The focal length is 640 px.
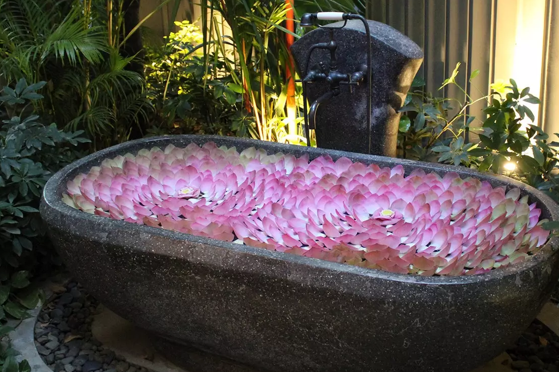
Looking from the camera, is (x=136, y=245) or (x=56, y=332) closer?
(x=136, y=245)

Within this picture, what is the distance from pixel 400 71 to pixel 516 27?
480mm

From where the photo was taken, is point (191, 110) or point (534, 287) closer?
point (534, 287)

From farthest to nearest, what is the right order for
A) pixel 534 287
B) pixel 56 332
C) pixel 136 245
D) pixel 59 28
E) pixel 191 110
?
pixel 191 110
pixel 59 28
pixel 56 332
pixel 136 245
pixel 534 287

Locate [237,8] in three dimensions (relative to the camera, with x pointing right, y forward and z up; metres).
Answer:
(-0.19, 2.90, 0.81)

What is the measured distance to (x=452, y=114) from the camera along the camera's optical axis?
9.18 ft

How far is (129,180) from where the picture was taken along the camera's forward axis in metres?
2.25

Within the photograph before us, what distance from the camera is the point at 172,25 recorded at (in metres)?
4.03

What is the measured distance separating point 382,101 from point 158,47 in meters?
1.78

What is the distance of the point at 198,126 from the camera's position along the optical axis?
371 centimetres

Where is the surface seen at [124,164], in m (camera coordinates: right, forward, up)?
(-0.56, 2.35, 0.08)

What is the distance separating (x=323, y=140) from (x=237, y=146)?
0.40 metres

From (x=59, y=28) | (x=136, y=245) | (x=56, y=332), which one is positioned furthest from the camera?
(x=59, y=28)

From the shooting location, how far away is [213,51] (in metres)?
3.43

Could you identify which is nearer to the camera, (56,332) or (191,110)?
(56,332)

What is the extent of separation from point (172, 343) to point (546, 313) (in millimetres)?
1285

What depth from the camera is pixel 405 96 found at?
2.54 m

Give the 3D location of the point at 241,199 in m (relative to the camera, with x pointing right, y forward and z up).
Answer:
(-0.12, 2.10, -0.04)

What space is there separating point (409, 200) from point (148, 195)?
0.86m

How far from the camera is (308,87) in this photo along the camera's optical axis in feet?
8.59

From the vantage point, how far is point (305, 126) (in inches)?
97.7

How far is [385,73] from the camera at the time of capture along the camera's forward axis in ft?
8.02

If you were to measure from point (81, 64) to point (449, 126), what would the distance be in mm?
1754
